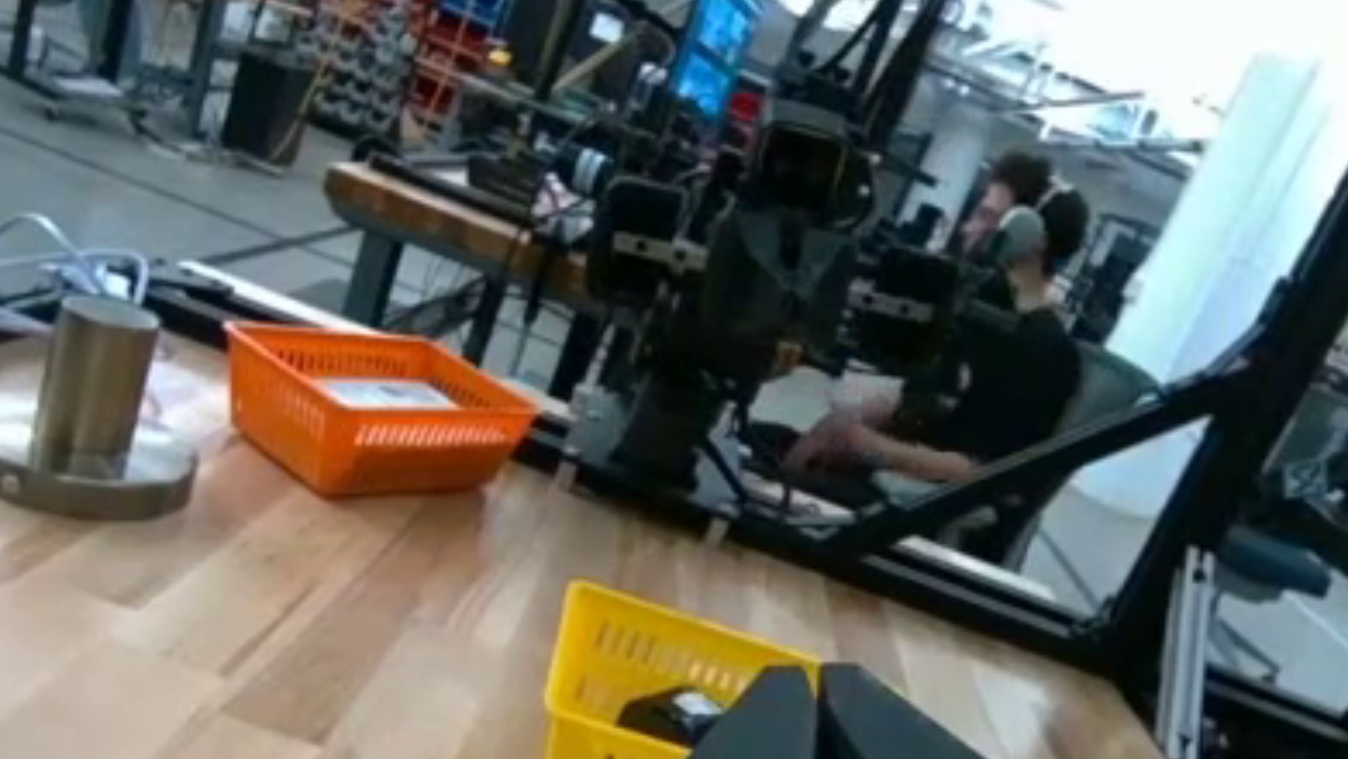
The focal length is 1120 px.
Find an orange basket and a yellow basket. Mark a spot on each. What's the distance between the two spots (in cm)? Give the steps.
Orange basket: at (353, 450), depth ~ 59.1 cm
Yellow basket: at (636, 646), depth ~ 49.1 cm
Gap in the image plane ~ 18.4 cm
Depth gap = 59.1 - 49.1 = 10.0 cm
Total distance = sqrt(gap in the image plane**2 + depth gap**2) = sqrt(18.4**2 + 10.0**2) = 20.9 cm
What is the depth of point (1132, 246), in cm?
432.0
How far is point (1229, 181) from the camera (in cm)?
413.9
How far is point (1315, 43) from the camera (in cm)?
405.2
